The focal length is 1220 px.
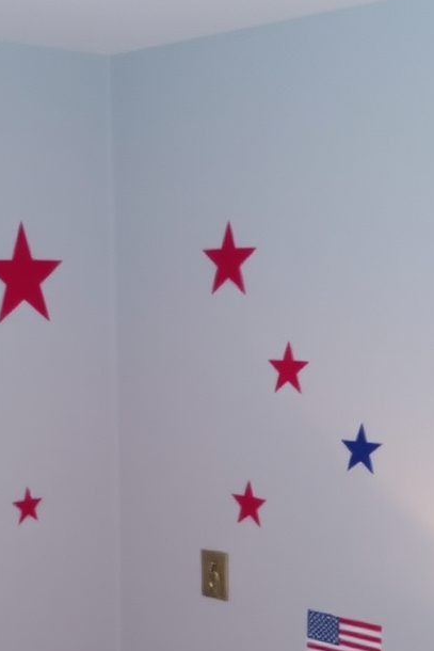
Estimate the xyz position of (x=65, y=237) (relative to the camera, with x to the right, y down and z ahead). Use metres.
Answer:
(-0.37, -0.21, 2.99)

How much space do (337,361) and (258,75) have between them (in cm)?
64

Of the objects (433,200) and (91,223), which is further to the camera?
(91,223)

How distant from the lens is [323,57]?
259 cm

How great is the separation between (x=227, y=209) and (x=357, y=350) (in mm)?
480

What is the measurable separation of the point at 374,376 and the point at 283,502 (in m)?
0.38

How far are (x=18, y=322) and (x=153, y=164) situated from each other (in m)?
0.49

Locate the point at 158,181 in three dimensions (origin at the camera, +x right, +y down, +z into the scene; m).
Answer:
(-0.14, -0.33, 2.96)

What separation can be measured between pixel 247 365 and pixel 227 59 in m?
0.66

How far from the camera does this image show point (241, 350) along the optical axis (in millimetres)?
2761

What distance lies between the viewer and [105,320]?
121 inches

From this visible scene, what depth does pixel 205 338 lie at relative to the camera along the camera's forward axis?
2845 millimetres

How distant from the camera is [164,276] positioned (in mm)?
2947

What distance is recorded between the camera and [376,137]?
8.20ft

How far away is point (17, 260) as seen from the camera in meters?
2.90

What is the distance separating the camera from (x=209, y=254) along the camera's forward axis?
2.83 m

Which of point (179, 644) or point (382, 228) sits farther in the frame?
point (179, 644)

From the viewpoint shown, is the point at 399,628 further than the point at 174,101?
No

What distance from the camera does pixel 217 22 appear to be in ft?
8.72

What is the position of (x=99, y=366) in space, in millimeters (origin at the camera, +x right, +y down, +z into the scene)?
(-294, 103, 3066)

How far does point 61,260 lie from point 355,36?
2.92 ft
